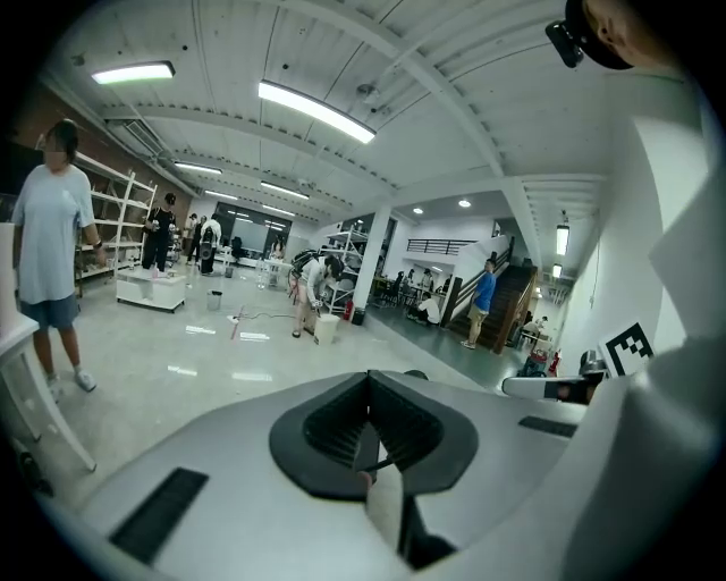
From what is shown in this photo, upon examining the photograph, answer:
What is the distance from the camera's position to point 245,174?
309.7 centimetres

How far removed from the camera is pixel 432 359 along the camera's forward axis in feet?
6.96

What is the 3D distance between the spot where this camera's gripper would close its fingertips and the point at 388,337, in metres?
2.92

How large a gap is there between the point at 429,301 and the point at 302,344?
2.83 meters

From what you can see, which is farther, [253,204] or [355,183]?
[253,204]

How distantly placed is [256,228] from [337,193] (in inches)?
103.43

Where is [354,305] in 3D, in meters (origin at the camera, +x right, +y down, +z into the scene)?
(-0.226, 0.365, 3.661)

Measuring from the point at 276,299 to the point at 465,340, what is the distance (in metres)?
4.29

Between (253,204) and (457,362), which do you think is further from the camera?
(253,204)

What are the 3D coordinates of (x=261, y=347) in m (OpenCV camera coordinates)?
(-1.181, 0.674, 1.730)

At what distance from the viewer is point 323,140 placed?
205.6cm

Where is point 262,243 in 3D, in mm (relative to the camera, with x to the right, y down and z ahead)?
(-3074, -1368, 4623)

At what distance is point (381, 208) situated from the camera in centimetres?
352.3

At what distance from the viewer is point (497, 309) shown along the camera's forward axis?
3.85 meters

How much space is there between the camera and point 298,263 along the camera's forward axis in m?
2.44

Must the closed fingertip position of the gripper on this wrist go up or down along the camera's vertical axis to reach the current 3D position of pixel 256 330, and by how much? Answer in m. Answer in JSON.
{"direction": "down", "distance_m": 0.511}

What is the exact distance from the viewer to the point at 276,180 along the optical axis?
351.4cm

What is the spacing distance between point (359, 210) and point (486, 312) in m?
3.93

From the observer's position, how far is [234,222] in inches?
164.77

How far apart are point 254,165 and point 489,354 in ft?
20.63

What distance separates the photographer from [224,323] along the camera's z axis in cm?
188.2

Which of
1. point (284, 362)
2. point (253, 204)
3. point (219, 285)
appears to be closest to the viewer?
point (284, 362)

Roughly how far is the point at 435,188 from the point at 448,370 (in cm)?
266.6

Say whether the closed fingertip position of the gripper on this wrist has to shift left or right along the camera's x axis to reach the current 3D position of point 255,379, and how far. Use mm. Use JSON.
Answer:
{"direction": "left", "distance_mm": 957}

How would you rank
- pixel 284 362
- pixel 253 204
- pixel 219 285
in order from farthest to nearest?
pixel 253 204 → pixel 219 285 → pixel 284 362

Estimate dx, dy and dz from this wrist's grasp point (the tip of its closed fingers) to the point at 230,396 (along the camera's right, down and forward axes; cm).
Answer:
(-101.4, 75.7, 85.7)

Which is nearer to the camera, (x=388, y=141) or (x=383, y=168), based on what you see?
(x=388, y=141)
